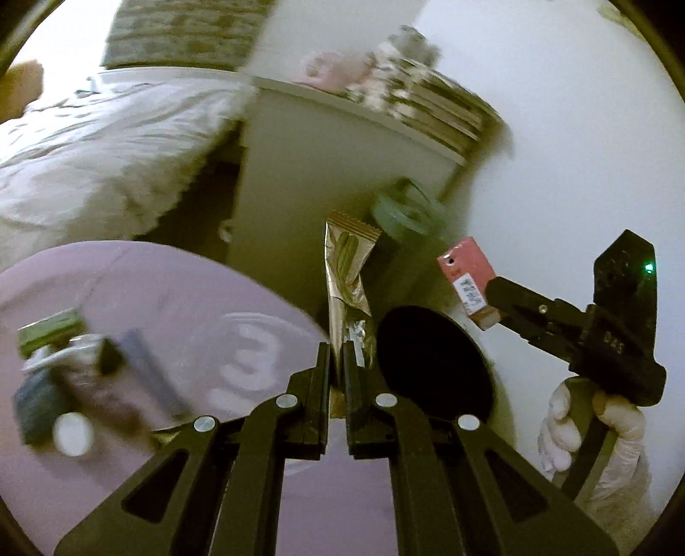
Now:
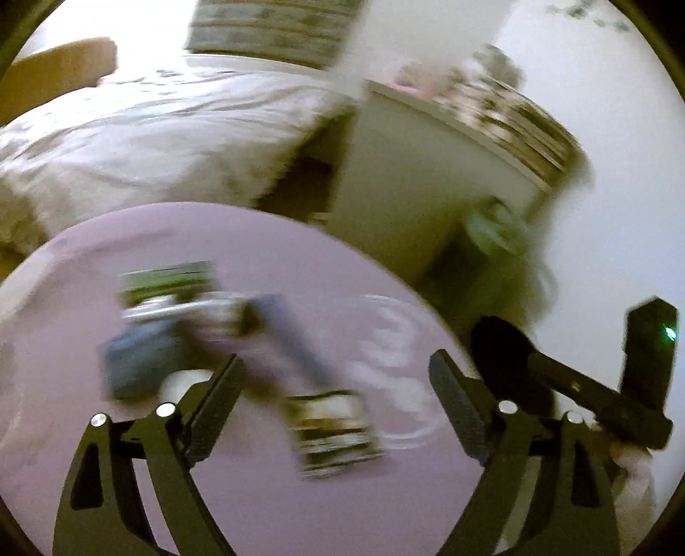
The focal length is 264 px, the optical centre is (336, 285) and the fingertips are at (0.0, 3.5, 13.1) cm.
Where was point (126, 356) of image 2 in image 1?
[24, 405]
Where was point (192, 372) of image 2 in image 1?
[69, 415]
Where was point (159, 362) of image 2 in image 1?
[44, 409]
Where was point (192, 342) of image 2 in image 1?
[64, 388]
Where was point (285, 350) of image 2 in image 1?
[145, 385]
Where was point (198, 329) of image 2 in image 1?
[70, 374]
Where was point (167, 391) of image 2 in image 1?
[56, 434]
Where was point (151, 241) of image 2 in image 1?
[40, 291]
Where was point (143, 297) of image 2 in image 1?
[32, 349]
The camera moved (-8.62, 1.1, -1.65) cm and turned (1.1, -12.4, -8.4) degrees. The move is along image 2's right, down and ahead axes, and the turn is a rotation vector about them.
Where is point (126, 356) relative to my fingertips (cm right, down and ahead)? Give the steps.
Same point in image 1: (24, 405)
Lens distortion: too large to triangulate
Depth by eye ≈ 12.9 cm
Right of the camera ≈ -13.9 cm
Down from the camera ≈ 4.7 cm
Offset = (right, down, depth) - fingertips = (-13.9, 4.7, 12.9) - (0.0, 3.5, 13.1) = (-13.9, 1.2, -0.2) cm
Between the fingers? no
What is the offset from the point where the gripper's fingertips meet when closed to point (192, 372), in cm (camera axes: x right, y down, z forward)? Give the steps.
Same point in image 1: (69, 415)
Lens distortion: too large to triangulate
Depth by eye ≈ 15.4 cm
Right of the camera ≈ -9.9 cm
Down from the camera ≈ 6.0 cm
Offset = (right, down, depth) - fingertips = (-9.9, 6.0, 15.4) - (0.0, 3.5, 13.1) = (-9.9, 2.5, 2.3) cm
Between the fingers? no
